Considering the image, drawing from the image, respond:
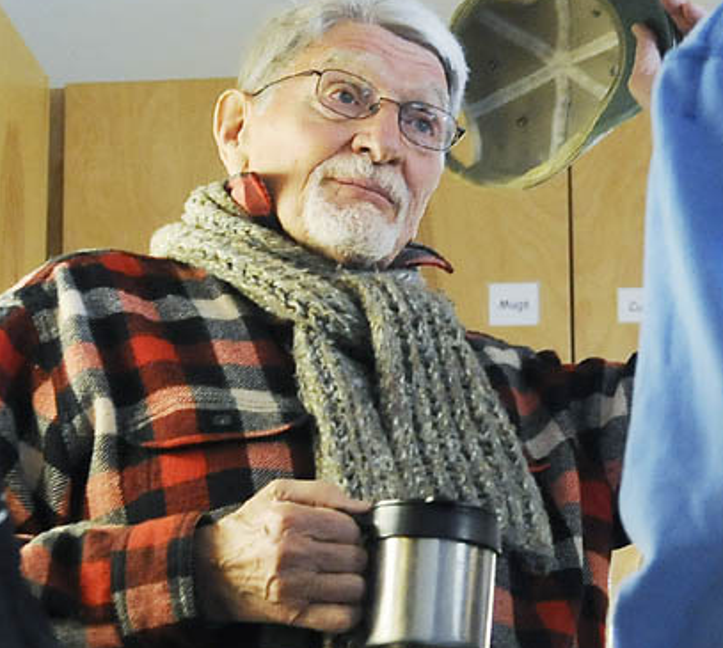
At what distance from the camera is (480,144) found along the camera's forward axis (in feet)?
6.60

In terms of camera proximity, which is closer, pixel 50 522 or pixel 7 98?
pixel 50 522

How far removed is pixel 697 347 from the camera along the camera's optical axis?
1.07 meters

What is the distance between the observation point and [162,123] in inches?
150

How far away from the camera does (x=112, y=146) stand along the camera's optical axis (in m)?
3.82

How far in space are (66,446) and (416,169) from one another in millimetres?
516

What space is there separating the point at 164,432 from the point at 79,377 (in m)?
0.09

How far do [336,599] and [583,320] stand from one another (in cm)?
207

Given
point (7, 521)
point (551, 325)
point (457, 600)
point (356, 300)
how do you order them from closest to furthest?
point (7, 521) → point (457, 600) → point (356, 300) → point (551, 325)

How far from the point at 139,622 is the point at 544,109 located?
624 mm

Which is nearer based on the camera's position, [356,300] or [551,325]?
[356,300]

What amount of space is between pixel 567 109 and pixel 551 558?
402mm

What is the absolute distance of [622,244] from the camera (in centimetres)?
364

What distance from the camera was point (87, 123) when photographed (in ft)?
12.6

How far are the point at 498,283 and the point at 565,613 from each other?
1824 mm

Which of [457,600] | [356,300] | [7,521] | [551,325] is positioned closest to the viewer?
[7,521]

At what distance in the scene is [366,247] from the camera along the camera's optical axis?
6.58 feet

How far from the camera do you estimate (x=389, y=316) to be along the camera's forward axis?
190 cm

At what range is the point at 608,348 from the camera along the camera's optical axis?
358 cm

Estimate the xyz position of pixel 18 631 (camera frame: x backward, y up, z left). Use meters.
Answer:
(-0.93, -0.14, 0.15)

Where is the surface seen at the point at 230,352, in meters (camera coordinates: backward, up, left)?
(-1.85, -0.03, 0.12)

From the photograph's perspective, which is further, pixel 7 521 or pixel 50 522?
pixel 50 522

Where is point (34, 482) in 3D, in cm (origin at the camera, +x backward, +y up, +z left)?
(-179, -14, 28)
